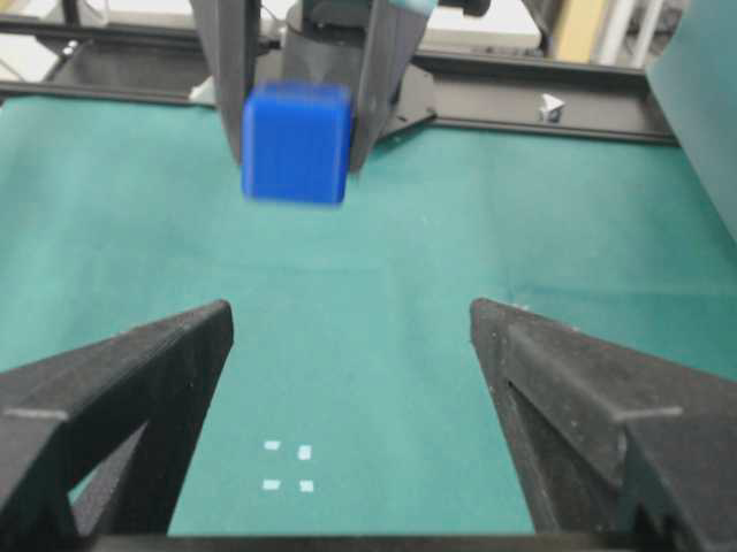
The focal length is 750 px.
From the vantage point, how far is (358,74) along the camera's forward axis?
69.9 cm

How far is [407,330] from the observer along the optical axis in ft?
1.743

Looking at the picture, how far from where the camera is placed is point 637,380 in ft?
0.329

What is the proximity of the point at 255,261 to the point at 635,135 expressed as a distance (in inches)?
16.55

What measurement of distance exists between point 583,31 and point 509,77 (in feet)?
2.589

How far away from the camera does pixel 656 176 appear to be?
709 millimetres

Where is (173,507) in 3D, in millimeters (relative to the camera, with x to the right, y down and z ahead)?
(-31, 37, 124)

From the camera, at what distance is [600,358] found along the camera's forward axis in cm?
11.0

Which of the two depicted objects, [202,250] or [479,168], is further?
[479,168]

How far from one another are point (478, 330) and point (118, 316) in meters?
0.417

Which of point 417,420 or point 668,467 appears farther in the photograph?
point 417,420

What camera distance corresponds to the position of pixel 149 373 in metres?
0.110

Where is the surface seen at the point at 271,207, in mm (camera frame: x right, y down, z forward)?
(-77, -67, 630)

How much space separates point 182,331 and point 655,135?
728mm

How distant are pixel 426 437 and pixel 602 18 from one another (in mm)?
1297

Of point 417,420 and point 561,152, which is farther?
point 561,152

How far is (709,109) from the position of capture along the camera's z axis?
0.688m

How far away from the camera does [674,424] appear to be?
8.5 centimetres

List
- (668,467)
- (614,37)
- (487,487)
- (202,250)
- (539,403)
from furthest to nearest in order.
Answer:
(614,37) → (202,250) → (487,487) → (539,403) → (668,467)

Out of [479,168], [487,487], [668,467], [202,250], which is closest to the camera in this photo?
[668,467]

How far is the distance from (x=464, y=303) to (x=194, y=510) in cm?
24.9

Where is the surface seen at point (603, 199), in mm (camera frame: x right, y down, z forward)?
(218, -79, 675)

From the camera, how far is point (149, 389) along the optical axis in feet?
0.362
